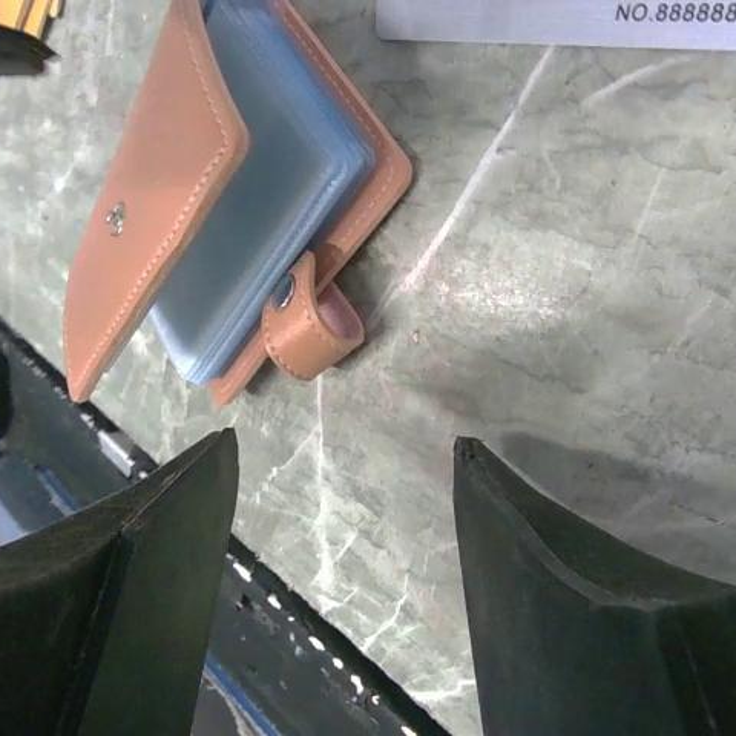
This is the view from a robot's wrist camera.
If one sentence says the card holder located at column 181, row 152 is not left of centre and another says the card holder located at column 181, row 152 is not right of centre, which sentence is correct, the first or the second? The second.
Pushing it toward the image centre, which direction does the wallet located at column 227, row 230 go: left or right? Right.
